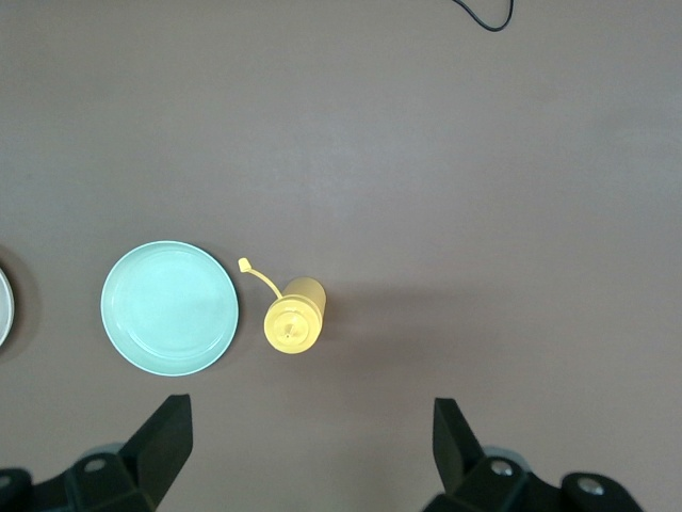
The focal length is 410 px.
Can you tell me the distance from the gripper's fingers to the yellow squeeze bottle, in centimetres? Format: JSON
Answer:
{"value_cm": 28.5}
